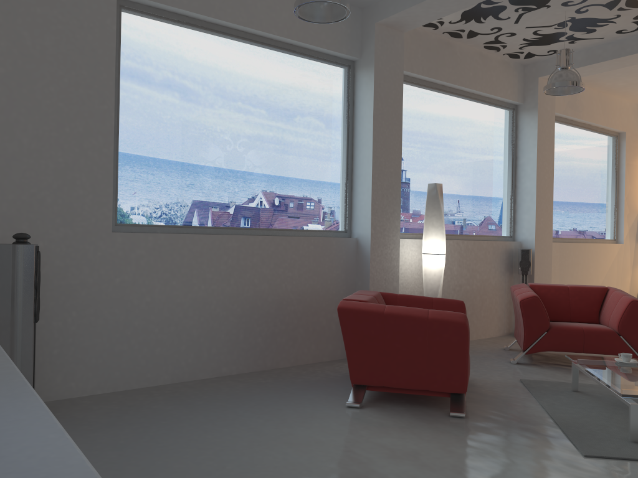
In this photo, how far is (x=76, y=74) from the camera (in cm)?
397

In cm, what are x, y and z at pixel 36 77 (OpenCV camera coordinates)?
(-195, -112, 381)

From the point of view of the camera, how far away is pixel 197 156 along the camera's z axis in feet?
15.3

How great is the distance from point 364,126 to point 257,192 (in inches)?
52.1

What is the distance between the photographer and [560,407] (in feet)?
13.0

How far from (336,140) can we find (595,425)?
336 cm

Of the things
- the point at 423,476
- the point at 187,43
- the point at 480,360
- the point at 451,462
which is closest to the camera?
the point at 423,476

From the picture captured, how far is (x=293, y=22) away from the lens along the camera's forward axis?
5063mm

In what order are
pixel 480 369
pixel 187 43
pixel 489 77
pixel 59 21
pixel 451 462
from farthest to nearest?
pixel 489 77, pixel 480 369, pixel 187 43, pixel 59 21, pixel 451 462

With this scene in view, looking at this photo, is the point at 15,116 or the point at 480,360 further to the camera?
the point at 480,360

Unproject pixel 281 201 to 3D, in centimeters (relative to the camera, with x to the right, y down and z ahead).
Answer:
(-35, -35, 516)

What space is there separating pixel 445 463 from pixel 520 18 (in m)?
4.66

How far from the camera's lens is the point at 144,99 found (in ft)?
14.4

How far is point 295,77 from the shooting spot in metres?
5.24

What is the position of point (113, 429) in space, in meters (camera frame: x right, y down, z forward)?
(-1.25, 1.16, 3.36)

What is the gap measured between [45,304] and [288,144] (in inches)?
98.7

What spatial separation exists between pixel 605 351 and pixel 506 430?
225 centimetres

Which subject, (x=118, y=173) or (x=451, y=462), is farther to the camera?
(x=118, y=173)

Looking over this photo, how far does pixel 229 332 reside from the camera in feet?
15.5

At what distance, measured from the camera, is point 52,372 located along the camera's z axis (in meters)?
3.90

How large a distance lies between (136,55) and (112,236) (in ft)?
4.74

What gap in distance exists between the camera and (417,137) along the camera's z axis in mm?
6223

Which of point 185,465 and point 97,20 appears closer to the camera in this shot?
point 185,465
